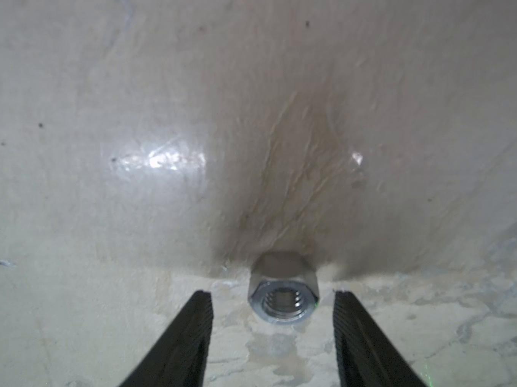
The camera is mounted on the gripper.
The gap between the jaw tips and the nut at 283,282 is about 12 mm.
